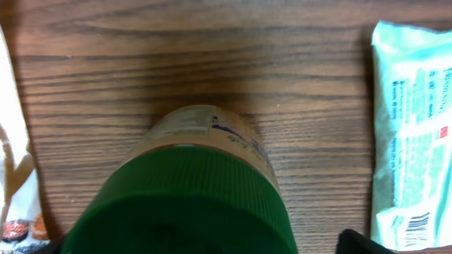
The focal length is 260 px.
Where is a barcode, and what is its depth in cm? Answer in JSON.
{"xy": [416, 232], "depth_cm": 14.2}
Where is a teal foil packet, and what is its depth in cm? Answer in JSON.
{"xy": [427, 68], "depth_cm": 10.5}
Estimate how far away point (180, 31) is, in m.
0.124
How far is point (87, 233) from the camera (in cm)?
6.4
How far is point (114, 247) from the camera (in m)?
0.066
